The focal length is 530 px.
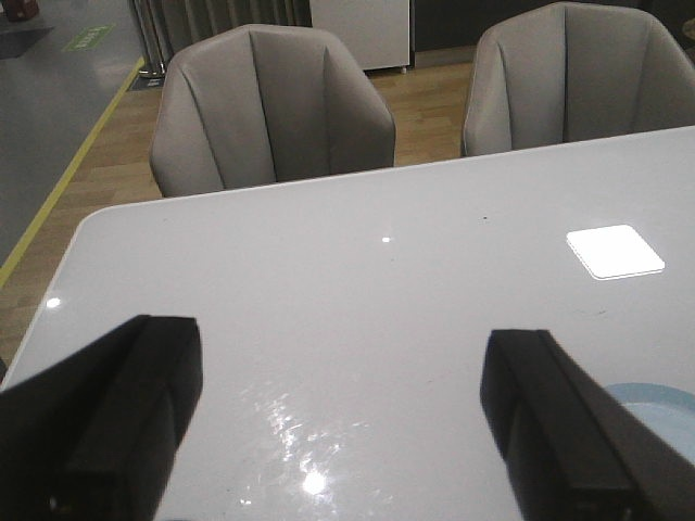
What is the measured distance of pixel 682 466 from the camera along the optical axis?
7.5 cm

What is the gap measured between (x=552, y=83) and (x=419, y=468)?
846 millimetres

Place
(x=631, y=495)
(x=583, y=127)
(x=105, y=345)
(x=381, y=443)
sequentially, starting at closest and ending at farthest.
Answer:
(x=631, y=495) → (x=105, y=345) → (x=381, y=443) → (x=583, y=127)

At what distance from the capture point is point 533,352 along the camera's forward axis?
103mm

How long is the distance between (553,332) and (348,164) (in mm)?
640

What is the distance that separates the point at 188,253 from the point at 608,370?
556 millimetres

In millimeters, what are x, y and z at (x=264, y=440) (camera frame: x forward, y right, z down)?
(519, -81, 198)

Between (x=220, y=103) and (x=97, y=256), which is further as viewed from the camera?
(x=220, y=103)

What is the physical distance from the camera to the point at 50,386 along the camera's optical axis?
0.082m

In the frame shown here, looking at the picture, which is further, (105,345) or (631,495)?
(105,345)

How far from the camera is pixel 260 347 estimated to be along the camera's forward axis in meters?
0.614

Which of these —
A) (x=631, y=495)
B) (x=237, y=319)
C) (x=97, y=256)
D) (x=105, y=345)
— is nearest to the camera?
(x=631, y=495)

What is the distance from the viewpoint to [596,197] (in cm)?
78.8

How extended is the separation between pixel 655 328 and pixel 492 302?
0.171m

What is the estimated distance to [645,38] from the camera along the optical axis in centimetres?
100.9

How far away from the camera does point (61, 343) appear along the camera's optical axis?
64.7 cm

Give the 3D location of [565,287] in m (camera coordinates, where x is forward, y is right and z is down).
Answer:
(0.647, 0.262, 0.061)

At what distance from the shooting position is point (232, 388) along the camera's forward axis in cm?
57.2

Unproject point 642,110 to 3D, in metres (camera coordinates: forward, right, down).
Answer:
(1.039, 0.569, -0.244)

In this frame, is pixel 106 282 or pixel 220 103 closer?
pixel 106 282

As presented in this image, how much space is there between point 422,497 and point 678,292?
39.0cm

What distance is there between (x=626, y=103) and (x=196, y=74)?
2.772ft

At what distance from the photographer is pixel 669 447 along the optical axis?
78 mm
